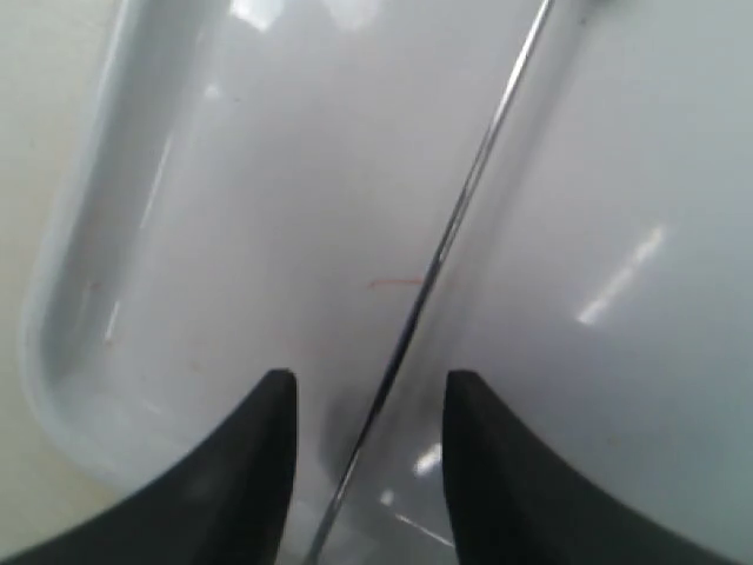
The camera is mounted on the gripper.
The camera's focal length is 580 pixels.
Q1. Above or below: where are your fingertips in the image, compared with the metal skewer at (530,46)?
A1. below

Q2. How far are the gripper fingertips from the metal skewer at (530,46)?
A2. 8.0 cm

